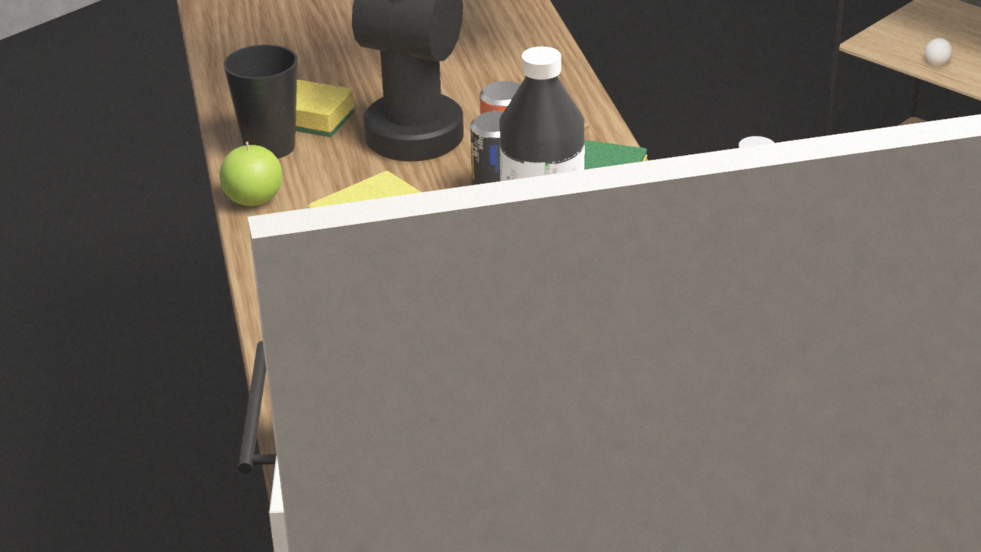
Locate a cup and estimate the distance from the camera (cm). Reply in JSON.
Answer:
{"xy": [264, 96], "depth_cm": 193.4}

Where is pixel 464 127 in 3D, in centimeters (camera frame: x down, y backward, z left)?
(-17.9, -204.6, 3.1)

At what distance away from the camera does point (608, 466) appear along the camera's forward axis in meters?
0.946

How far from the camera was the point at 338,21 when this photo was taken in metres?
2.296

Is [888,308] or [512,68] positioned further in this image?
[512,68]

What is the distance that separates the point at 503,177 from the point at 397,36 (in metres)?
0.572

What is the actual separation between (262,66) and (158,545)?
2.873 feet

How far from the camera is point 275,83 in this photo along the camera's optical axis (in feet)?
6.325

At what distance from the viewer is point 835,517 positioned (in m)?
1.010

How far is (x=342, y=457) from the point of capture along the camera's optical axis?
898mm

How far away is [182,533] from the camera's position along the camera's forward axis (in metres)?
2.559

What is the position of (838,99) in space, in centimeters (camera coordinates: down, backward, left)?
(-37.8, -363.4, -74.4)

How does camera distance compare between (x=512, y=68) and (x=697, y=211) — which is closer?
(x=697, y=211)

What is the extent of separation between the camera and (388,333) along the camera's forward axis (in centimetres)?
86.1

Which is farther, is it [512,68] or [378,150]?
[512,68]

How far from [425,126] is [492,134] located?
23.0 cm

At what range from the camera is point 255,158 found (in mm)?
1874

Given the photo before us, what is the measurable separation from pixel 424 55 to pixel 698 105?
179.1cm
